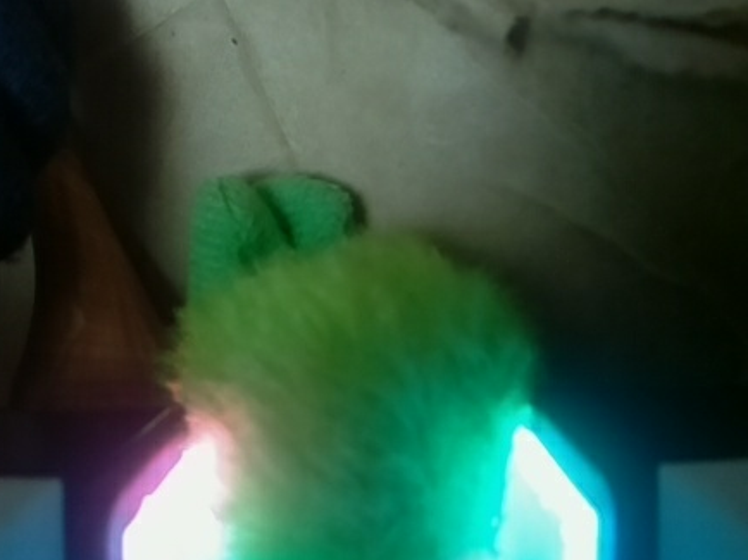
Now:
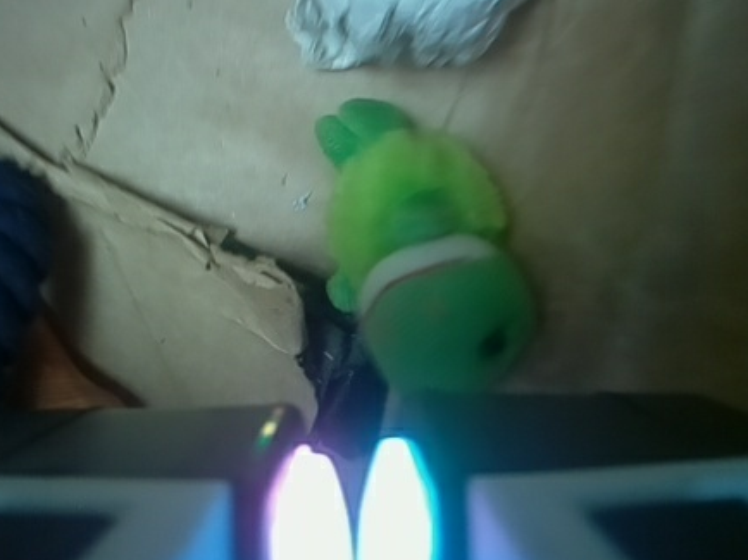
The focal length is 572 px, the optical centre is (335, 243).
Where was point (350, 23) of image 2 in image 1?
out of view
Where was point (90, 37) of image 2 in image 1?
out of view
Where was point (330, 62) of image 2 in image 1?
out of view
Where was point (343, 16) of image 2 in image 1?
out of view
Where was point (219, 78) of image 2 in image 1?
out of view
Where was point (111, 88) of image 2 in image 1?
out of view
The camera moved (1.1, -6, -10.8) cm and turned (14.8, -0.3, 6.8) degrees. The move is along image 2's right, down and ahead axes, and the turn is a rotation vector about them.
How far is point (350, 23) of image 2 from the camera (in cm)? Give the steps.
Same point in image 1: out of view, so can't triangulate
Estimated depth ≈ 12.7 cm
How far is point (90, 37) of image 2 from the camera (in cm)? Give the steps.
Same point in image 1: out of view, so can't triangulate
Estimated depth ≈ 16.6 cm
